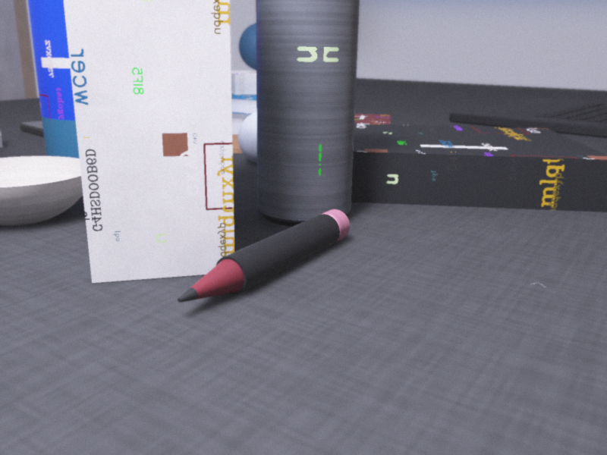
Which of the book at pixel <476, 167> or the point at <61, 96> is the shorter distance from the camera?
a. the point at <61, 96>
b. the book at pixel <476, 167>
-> b.
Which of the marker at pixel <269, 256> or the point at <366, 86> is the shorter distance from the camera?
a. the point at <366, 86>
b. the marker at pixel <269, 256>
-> b.
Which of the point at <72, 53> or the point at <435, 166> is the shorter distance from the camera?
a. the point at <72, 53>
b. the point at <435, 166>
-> a.
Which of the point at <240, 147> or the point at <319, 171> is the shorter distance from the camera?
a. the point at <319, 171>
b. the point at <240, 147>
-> a.
